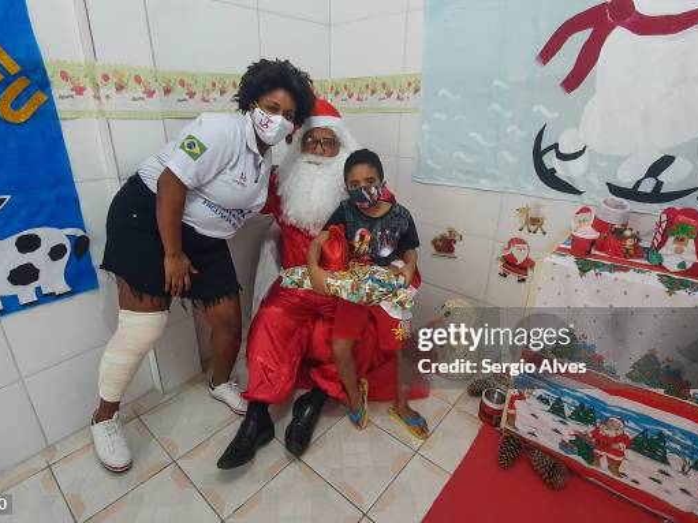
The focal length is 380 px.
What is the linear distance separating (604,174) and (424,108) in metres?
0.66

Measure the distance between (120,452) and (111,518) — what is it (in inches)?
7.1

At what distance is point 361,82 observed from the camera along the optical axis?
1.68m

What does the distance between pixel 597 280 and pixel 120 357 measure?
1353 mm

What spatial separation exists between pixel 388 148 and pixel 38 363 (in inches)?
59.6

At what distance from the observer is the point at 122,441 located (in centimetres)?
116

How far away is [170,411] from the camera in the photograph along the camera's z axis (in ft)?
4.55

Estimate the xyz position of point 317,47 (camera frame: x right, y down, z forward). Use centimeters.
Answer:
(-14, -96, 169)

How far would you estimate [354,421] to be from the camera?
1.35 m

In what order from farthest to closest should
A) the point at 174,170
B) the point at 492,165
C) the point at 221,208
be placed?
the point at 492,165 → the point at 221,208 → the point at 174,170

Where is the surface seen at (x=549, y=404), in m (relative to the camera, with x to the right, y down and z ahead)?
(0.60, 0.43, 1.18)

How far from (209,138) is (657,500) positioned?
156 cm

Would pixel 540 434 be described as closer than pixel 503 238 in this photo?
Yes

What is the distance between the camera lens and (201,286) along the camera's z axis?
122 centimetres

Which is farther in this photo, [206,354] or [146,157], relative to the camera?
[206,354]

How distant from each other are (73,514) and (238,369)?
0.73m

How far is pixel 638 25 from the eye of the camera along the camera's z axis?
107 centimetres

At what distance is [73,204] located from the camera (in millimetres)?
1080

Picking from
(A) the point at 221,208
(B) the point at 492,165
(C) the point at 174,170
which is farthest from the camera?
(B) the point at 492,165

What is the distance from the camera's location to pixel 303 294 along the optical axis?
1.38 metres

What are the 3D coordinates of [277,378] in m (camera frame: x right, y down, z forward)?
(-0.24, 0.40, 1.27)

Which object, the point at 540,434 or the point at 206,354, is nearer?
the point at 540,434

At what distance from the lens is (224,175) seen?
1.06 m
